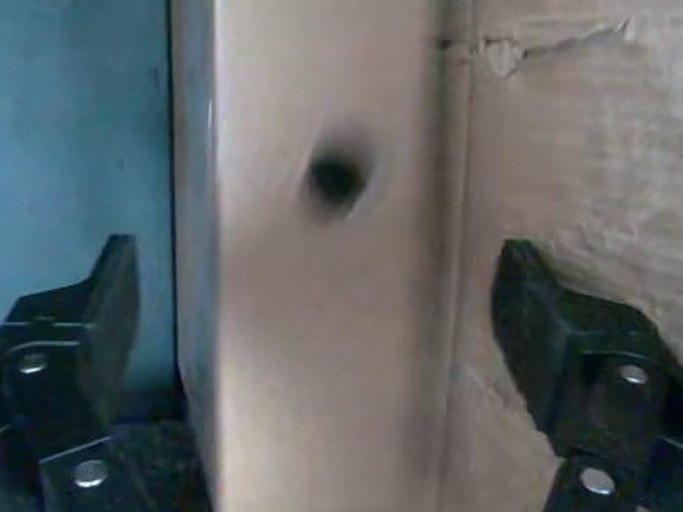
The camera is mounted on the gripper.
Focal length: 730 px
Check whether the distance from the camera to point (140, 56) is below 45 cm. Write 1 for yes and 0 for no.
1
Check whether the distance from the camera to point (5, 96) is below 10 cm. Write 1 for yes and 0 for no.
0
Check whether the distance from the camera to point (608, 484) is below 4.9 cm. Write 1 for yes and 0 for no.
0
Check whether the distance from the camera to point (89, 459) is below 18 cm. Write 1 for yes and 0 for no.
1
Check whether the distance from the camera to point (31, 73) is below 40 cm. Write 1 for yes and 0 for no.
1
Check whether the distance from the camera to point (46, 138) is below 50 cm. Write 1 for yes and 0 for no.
1
